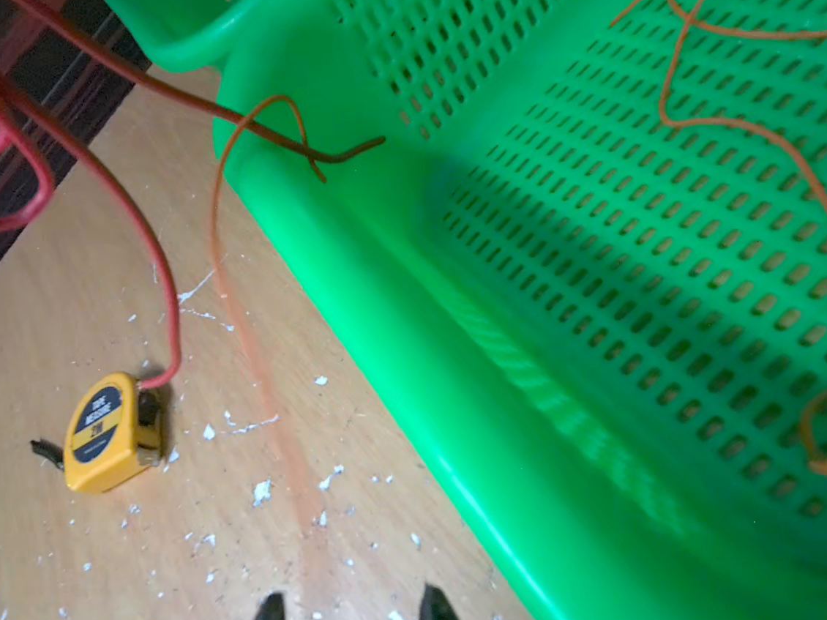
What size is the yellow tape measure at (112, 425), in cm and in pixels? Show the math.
Actual span ≈ 5.9 cm
Edge pixels: (112, 375), (112, 487)
Apparent span = 487 - 375 = 112 px
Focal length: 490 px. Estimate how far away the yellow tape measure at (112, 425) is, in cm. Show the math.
Depth = focal length × actual span / apparent span = 490 × 5.9 / 112 = 25.8 cm
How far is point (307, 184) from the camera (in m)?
0.13
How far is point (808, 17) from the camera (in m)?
0.17
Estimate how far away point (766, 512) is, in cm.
12.4
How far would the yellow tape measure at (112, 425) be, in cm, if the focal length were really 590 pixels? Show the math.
Depth = focal length × actual span / apparent span = 590 × 5.9 / 112 = 31.1 cm
